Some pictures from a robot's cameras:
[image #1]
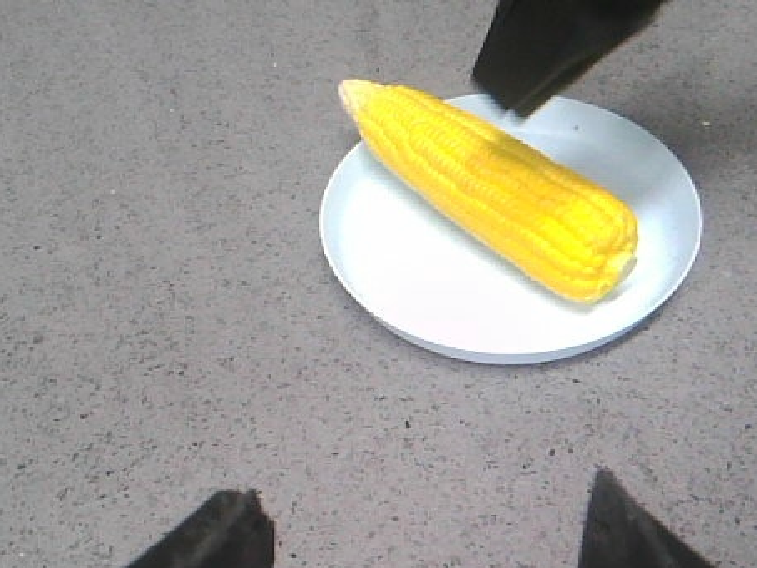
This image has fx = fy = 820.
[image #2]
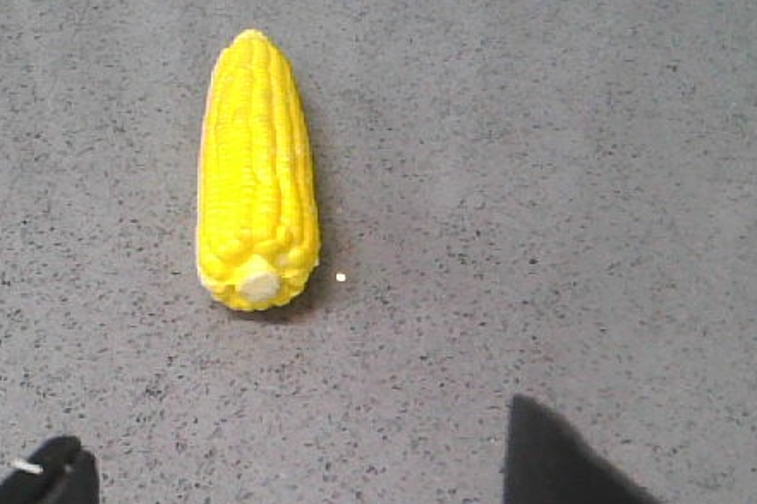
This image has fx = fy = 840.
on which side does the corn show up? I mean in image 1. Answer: right
